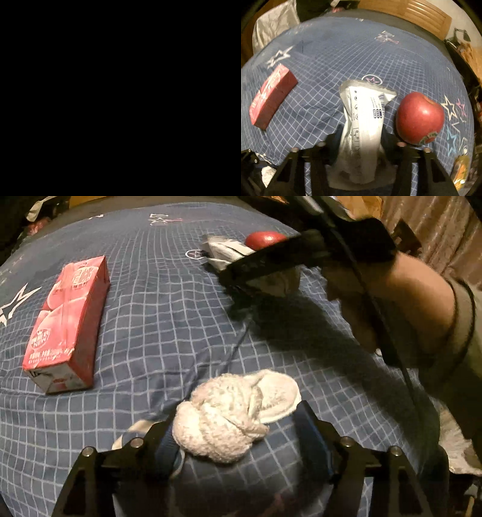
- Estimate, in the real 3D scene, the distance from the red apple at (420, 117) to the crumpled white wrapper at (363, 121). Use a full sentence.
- The Euclidean distance from the red apple at (420, 117) to the crumpled white wrapper at (363, 121) measures 7.1 centimetres.
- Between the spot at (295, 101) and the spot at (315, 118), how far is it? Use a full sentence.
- The actual distance between the spot at (315, 118) and the spot at (295, 101) is close to 6.3 centimetres.
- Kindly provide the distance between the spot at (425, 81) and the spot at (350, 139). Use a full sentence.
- As the crow flies, the spot at (425, 81) to the spot at (350, 139) is 25.9 centimetres.
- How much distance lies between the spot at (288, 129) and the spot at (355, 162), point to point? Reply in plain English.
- Straight-line distance, the spot at (288, 129) to the spot at (355, 162): 13.6 centimetres.
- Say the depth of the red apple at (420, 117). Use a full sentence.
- From the viewpoint of this photo, the red apple at (420, 117) is 9.6 centimetres away.
